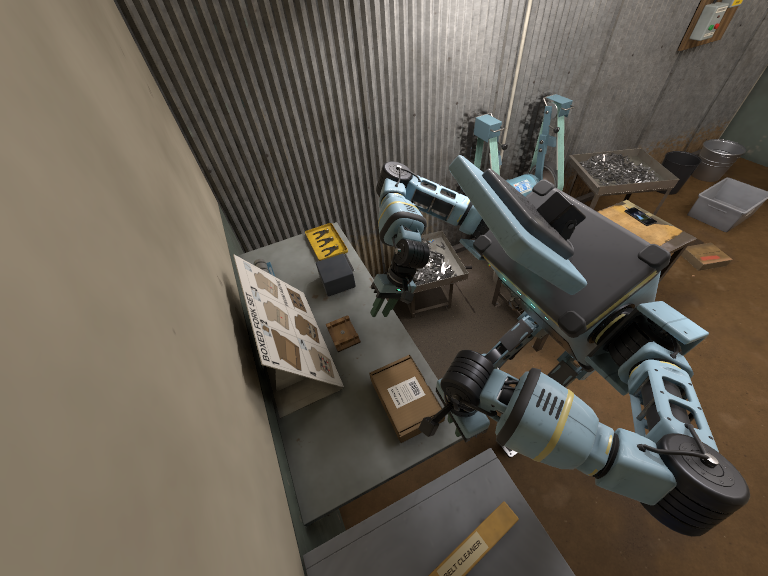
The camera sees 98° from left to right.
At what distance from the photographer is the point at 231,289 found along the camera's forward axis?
1.06 m

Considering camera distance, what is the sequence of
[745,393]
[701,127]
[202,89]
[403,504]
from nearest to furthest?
[403,504]
[202,89]
[745,393]
[701,127]

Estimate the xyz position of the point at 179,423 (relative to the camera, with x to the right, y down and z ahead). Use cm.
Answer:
(-24.5, 16.2, 40.4)

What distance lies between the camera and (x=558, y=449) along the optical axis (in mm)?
449

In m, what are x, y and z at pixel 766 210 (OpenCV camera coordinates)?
(2.927, -0.593, 2.577)

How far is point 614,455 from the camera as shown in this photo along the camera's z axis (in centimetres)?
44.3

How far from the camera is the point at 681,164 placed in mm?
2779

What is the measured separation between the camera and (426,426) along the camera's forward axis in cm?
57.3

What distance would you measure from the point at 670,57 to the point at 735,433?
230.4 centimetres

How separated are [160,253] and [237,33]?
1.07m

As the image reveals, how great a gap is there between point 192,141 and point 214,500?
1401 millimetres

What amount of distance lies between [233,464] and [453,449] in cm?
132.7

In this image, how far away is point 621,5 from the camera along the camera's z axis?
179.6 centimetres

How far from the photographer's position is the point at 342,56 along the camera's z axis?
139.2cm

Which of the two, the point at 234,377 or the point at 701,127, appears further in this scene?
the point at 701,127

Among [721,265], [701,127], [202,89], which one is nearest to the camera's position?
[202,89]

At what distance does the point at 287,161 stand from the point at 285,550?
146.9 centimetres

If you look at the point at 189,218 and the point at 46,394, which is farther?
the point at 189,218

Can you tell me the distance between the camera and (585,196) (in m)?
2.80

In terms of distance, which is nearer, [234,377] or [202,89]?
[234,377]

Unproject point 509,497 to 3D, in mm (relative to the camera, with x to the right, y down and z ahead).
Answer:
(262, 437, 702)

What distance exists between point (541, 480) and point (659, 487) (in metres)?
1.27

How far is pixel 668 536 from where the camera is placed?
1.33m
